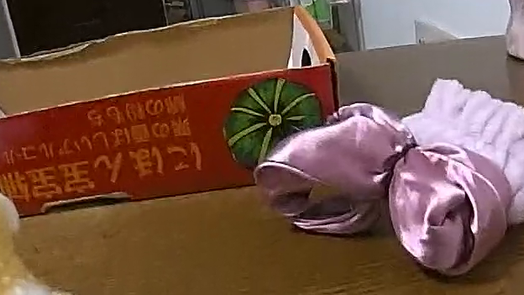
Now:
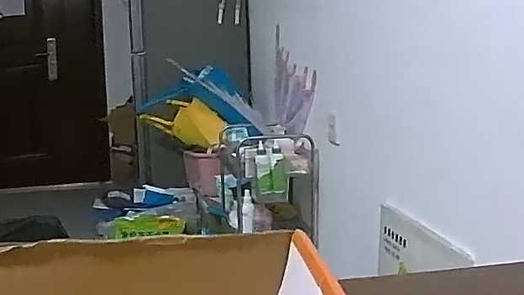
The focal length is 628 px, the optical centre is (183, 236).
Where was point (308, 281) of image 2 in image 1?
[303, 33]
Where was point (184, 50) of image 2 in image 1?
out of view
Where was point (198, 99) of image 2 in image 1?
out of view
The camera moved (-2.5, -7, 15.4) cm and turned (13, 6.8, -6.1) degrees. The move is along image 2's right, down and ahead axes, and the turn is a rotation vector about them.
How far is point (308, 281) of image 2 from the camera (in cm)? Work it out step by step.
Match in image 1: (303, 33)
Lens distortion: too large to triangulate
Depth ~ 36.2 cm
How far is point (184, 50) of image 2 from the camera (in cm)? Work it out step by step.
Match in image 1: out of view, so can't triangulate
Depth ~ 285.2 cm
